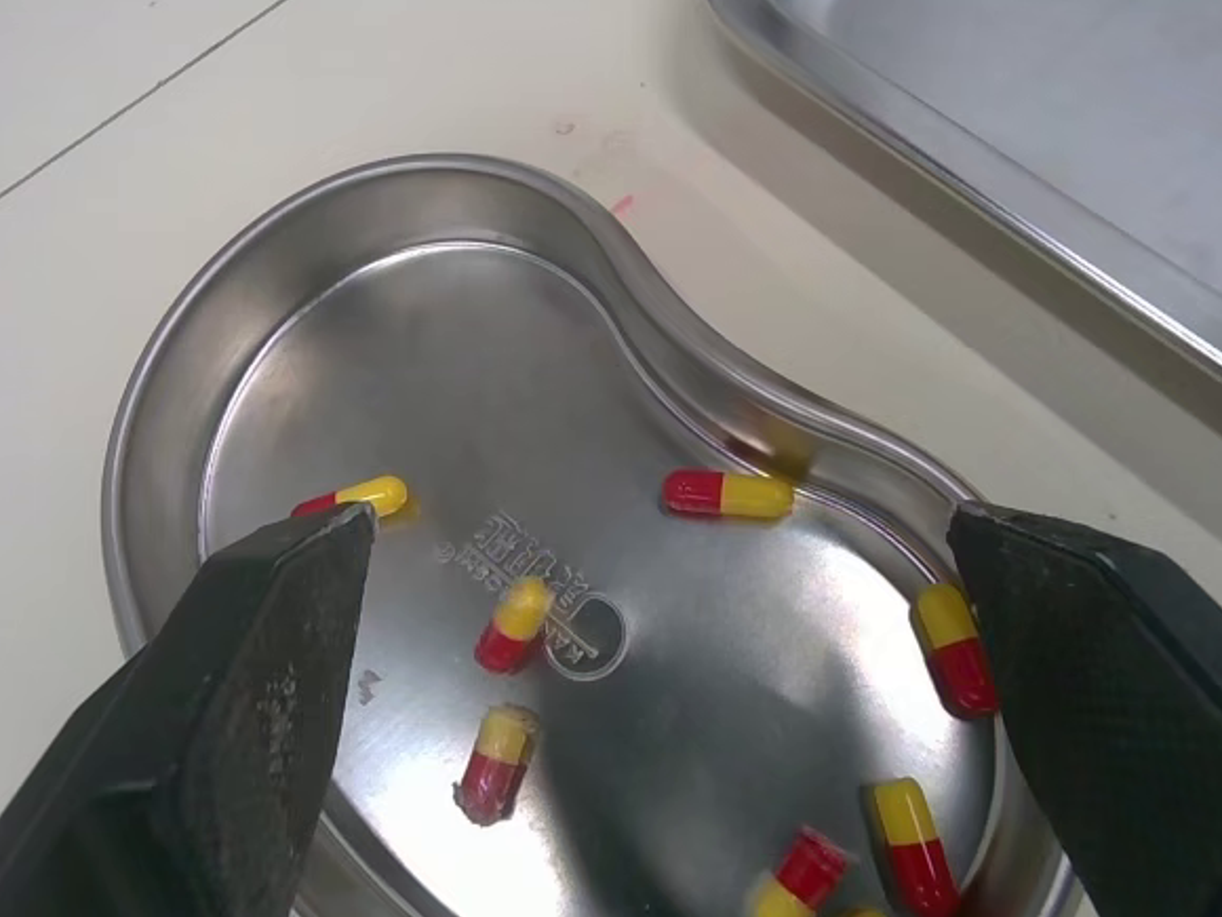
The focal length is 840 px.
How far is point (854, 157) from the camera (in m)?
0.176
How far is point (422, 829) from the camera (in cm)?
13.8
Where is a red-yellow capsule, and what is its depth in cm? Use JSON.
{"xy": [485, 795], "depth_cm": 13.5}
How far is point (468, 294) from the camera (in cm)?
17.5
